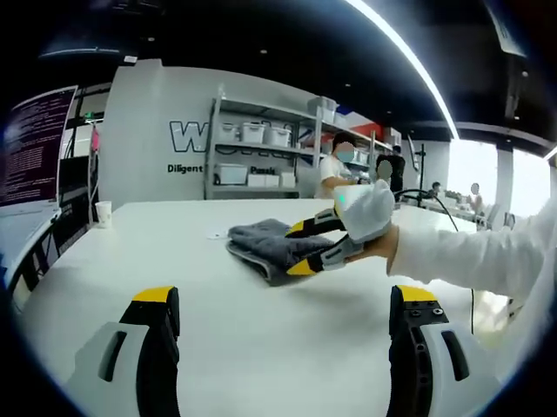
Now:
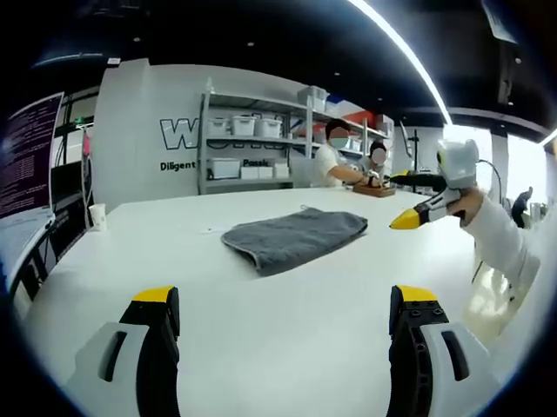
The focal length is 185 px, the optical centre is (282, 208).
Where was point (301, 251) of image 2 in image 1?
hidden
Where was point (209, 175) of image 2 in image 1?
[216, 180]
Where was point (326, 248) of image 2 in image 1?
hidden
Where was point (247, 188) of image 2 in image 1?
[253, 196]
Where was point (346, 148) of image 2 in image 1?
[353, 160]
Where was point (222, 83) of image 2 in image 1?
[233, 89]
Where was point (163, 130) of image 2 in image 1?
[172, 132]
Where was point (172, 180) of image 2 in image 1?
[179, 183]
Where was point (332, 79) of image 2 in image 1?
[342, 90]
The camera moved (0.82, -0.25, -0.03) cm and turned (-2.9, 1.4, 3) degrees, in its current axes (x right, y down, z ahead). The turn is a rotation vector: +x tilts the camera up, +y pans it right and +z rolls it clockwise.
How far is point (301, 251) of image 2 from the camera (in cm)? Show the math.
Match in image 1: hidden, so can't triangulate
Depth by eye ~ 37.4 cm
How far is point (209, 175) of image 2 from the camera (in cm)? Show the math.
Match in image 1: (216, 180)
Lens distortion: small
With the camera's turn undone = (216, 180) rotated by (2.9, -1.4, -3) degrees = (209, 174)
Parallax in y = 174 - 175 = -1 px, too small to triangulate
Depth by eye ~ 231.2 cm
